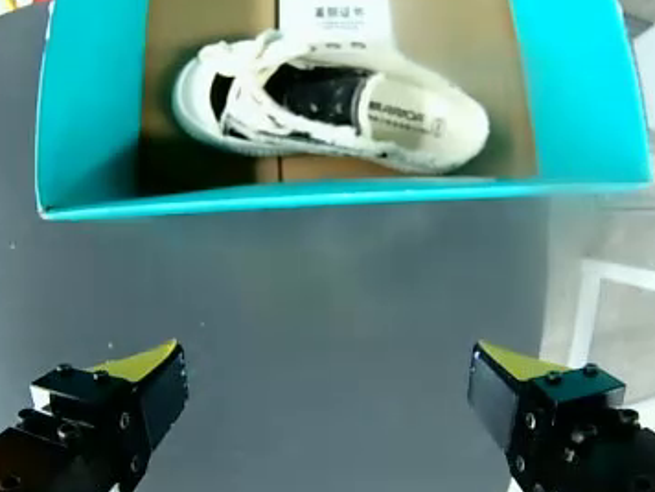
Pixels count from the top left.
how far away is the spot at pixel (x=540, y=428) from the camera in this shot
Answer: ~72 millimetres
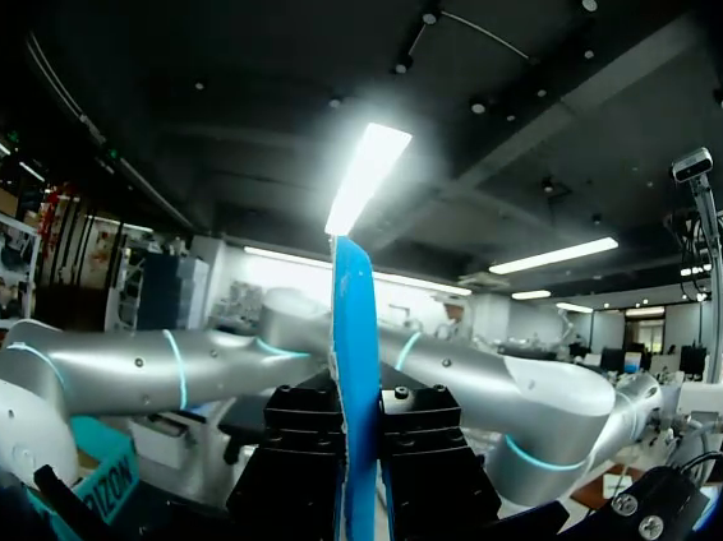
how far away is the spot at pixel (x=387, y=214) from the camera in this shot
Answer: ~3632 millimetres
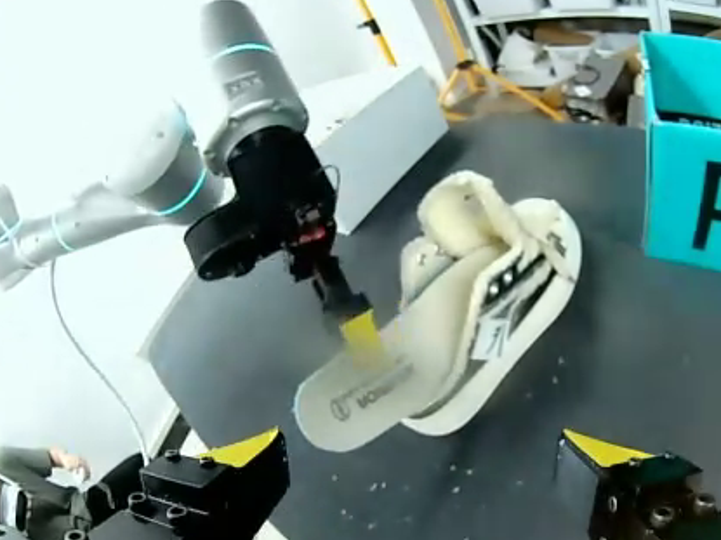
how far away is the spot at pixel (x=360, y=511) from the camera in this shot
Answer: ~273 millimetres
